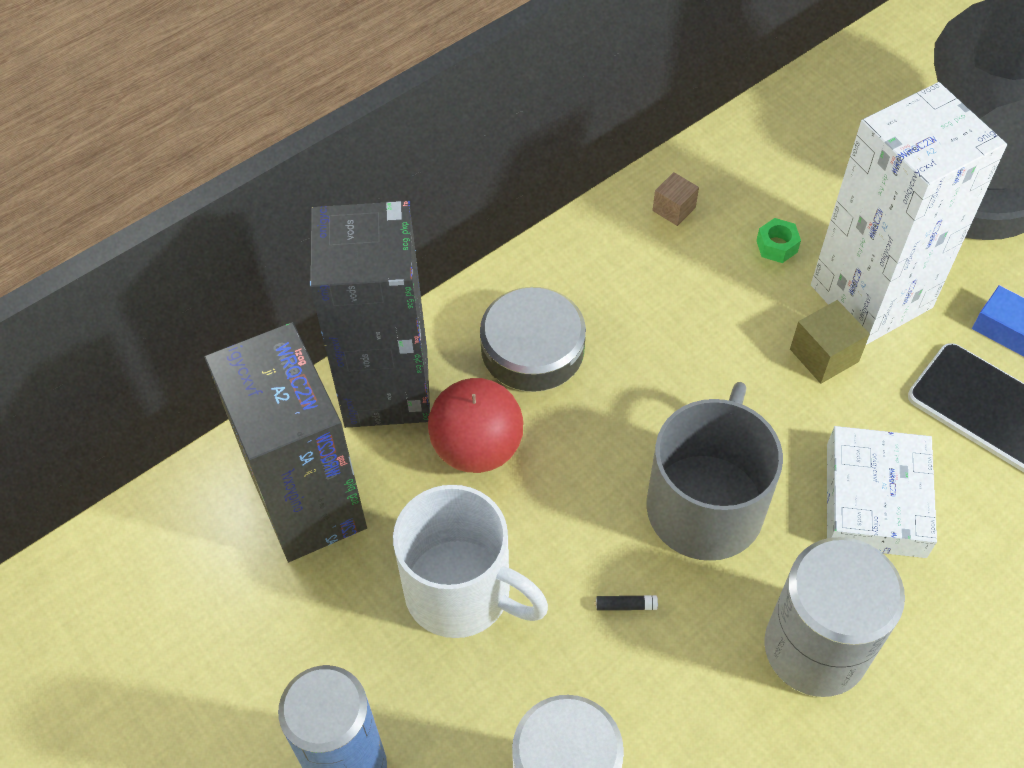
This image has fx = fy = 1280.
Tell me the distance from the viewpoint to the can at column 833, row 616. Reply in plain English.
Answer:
811 mm, roughly.
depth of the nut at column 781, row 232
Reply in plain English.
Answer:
It's about 1108 mm away.
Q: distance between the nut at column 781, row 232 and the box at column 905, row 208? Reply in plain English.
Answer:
Looks like 194 mm.
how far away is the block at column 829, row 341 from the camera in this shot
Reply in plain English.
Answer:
Roughly 1008 mm.
